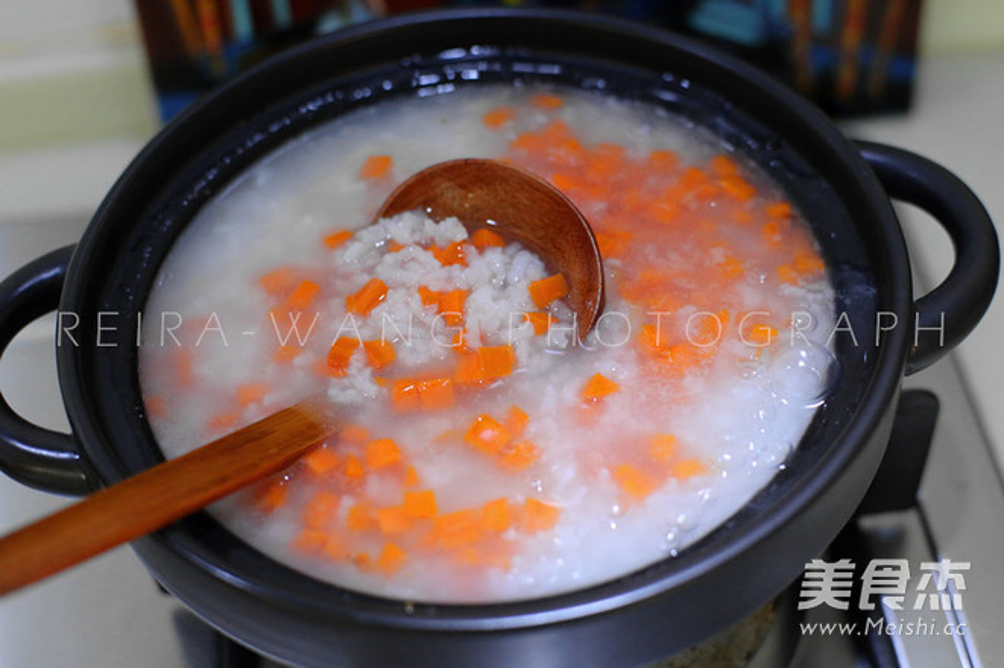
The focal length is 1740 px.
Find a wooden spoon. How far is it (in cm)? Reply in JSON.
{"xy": [512, 220], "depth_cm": 53.7}
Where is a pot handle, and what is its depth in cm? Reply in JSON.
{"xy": [963, 236], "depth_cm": 50.4}
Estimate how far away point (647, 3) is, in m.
0.692
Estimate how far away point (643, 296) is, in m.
0.519
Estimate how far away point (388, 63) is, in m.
0.585
